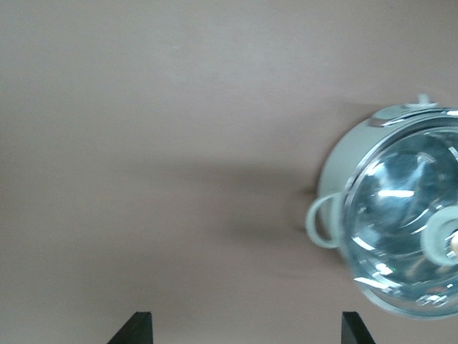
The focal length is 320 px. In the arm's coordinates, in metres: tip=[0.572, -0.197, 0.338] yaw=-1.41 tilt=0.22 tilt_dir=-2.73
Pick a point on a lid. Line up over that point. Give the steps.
Lid: pixel (398, 219)
Going straight down, the gripper lands at: (248, 172)
Gap right in the image ~ 0.222 m
Gap up in the image ~ -0.070 m
Image right, in the arm's axes = (cos(yaw), sin(yaw)) = (cos(-1.41), sin(-1.41)) = (0.160, -0.987)
Image up, in the arm's axes = (-sin(yaw), cos(yaw)) = (0.987, 0.160)
Move = gap right * image right + gap up * image up = 0.222 * (0.160, -0.987) + (-0.070) * (0.987, 0.160) = (-0.034, -0.230) m
New position = tip + move = (0.572, -0.197) + (-0.034, -0.230) = (0.538, -0.427) m
Distance to move = sqrt((-0.034)**2 + (-0.230)**2) = 0.232 m
Already lined up (within 0.02 m)? 0.232 >= 0.02, so no
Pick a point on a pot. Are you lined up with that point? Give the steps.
Pot: pixel (344, 172)
Going straight down, the gripper lands at: (248, 172)
Gap right in the image ~ 0.117 m
Gap up in the image ~ 0.021 m
Image right, in the arm's axes = (cos(yaw), sin(yaw)) = (cos(-1.41), sin(-1.41)) = (0.160, -0.987)
Image up, in the arm's axes = (-sin(yaw), cos(yaw)) = (0.987, 0.160)
Move = gap right * image right + gap up * image up = 0.117 * (0.160, -0.987) + 0.021 * (0.987, 0.160) = (0.039, -0.112) m
New position = tip + move = (0.572, -0.197) + (0.039, -0.112) = (0.611, -0.309) m
Distance to move = sqrt(0.039**2 + (-0.112)**2) = 0.119 m
Lined up (within 0.02 m)? 0.119 >= 0.02, so no
